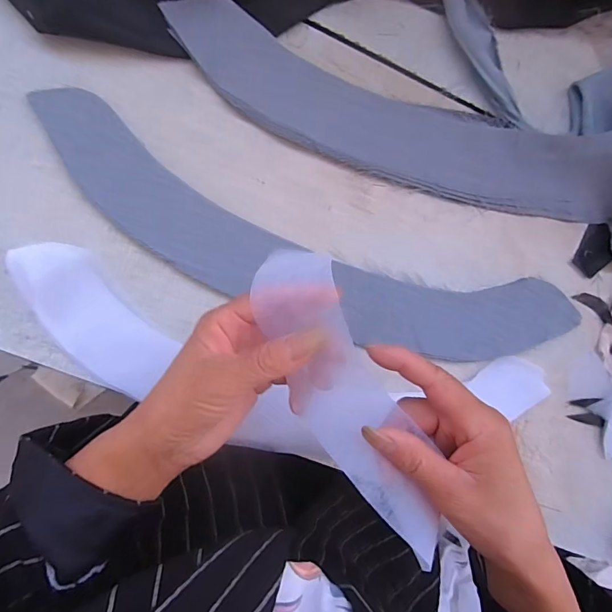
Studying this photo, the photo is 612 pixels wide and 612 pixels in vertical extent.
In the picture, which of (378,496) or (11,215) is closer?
(378,496)

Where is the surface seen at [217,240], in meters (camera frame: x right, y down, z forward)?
(-0.071, -0.052, 0.334)

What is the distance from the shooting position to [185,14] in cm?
32.8

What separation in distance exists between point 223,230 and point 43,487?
0.682 feet

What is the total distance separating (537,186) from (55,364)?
428 mm

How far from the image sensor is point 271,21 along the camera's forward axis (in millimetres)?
349

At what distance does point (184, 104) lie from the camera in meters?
0.336

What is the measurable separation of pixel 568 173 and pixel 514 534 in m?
0.308

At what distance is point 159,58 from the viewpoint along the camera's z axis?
1.102 feet

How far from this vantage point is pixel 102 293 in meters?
0.318

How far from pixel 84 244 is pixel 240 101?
16.6 centimetres

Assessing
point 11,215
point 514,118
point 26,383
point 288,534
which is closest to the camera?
point 288,534

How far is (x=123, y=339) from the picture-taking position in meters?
0.323

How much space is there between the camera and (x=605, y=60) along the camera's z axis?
1.276ft

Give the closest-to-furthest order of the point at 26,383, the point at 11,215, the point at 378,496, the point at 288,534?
the point at 378,496, the point at 288,534, the point at 11,215, the point at 26,383

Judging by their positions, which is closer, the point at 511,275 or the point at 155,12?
the point at 155,12

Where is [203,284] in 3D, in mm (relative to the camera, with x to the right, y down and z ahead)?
(-82, -18, 337)

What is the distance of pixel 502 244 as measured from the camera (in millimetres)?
382

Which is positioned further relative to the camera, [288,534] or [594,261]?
[594,261]

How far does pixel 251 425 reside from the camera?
33.5 cm

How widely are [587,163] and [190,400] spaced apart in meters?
0.387

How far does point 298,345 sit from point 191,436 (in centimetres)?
7.9

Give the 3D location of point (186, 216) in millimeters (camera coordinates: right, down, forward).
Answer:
(-94, -70, 329)
